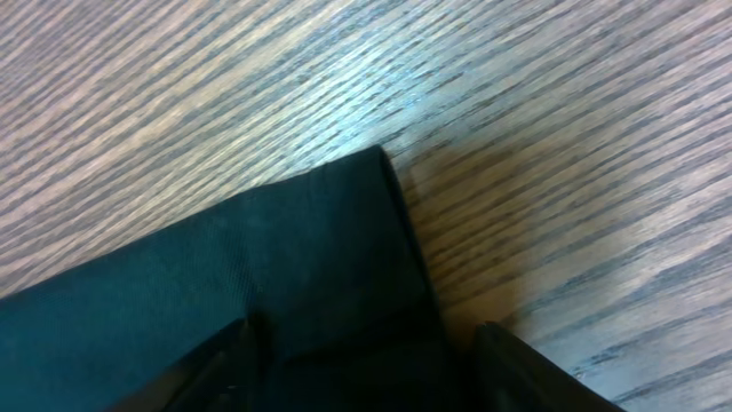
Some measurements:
the black fabric at <299, 253> depth value: 9.9 cm
the black fabric at <299, 253> in-plane gripper correction: left 1.7 cm, up 1.8 cm
